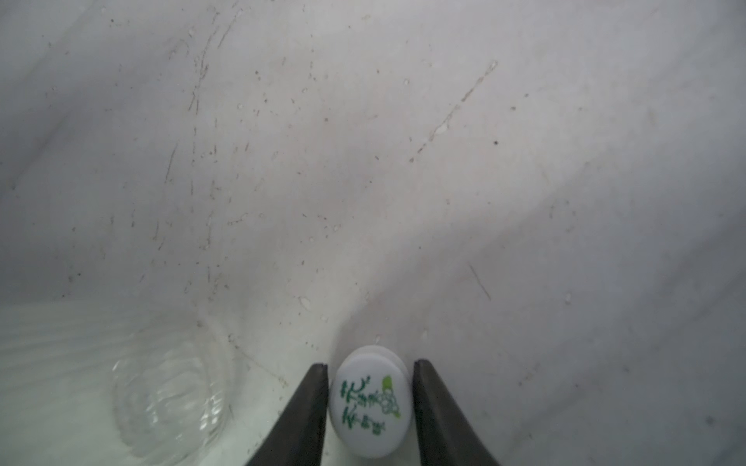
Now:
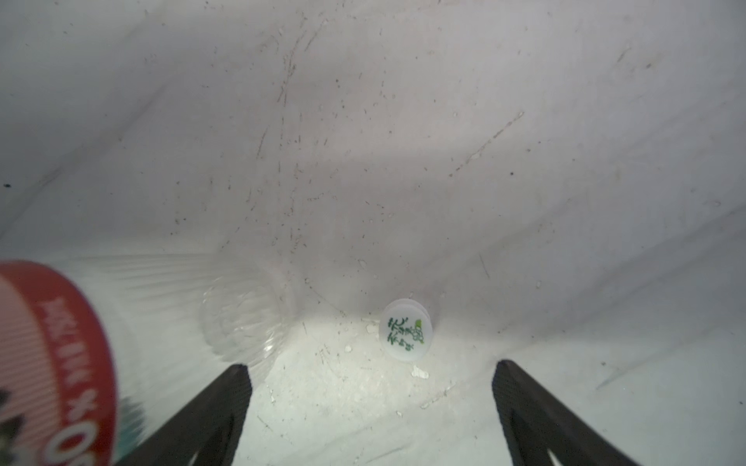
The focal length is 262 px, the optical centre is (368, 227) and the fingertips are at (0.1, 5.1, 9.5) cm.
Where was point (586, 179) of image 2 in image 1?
[606, 131]
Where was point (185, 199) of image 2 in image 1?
[81, 248]
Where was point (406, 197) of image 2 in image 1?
[355, 200]
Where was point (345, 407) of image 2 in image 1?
out of view
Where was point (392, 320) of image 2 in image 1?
[346, 386]
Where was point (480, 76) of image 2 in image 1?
[432, 31]
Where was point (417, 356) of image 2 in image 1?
[394, 442]
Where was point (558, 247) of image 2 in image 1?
[585, 236]
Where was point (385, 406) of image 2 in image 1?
out of view
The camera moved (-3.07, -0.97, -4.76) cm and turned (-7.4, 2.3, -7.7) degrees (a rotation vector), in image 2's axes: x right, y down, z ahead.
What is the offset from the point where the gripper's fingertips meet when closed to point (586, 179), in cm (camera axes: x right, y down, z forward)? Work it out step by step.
Match in image 1: (606, 131)
Lens distortion: small
Corrected for the turn = (606, 131) rotated by (7.4, -2.3, 7.7) degrees = (611, 128)
Disparity in y = 128 - 179 = -51 px
Pixels from centre = 128 - 227 = -99 px
Depth = (focal length * move down - pixels from centre * move ahead) / disparity = (262 * (-0.97) - (-99) * (-4.76)) / (-51) = (-254.14 - 471.24) / (-51) = -725.38 / (-51) = 14.2 cm
Right of the camera = (x - centre x) * depth / focal length = (586 - 368) * 14.2 / 262 = 11.8 cm
Down from the camera = (y - centre y) * depth / focal length = (179 - 227) * 14.2 / 262 = -2.6 cm
Offset = (right, down, depth) - fingertips = (11.8, -2.6, 14.2) - (0.1, 5.1, 9.5) = (11.7, -7.7, 4.7) cm
Would the fingertips close on that exact spot? no
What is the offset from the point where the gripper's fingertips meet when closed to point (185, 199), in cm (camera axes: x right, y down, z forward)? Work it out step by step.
Match in image 1: (81, 248)
Lens distortion: small
Corrected for the turn = (81, 248) rotated by (7.4, -2.3, 7.7) degrees = (56, 173)
Disparity in x = 56 - 185 = -129 px
Pixels from centre = 56 - 368 = -312 px
Depth = (focal length * move right - pixels from centre * move ahead) / disparity = (262 * (-3.07) - (-312) * (-4.76)) / (-129) = (-804.34 - 1485.12) / (-129) = -2289.46 / (-129) = 17.7 cm
Right of the camera = (x - centre x) * depth / focal length = (185 - 368) * 17.7 / 262 = -12.4 cm
Down from the camera = (y - centre y) * depth / focal length = (199 - 227) * 17.7 / 262 = -1.9 cm
Offset = (right, down, depth) - fingertips = (-12.4, -1.9, 17.7) - (0.1, 5.1, 9.5) = (-12.5, -7.0, 8.2) cm
Would the fingertips close on that exact spot? no
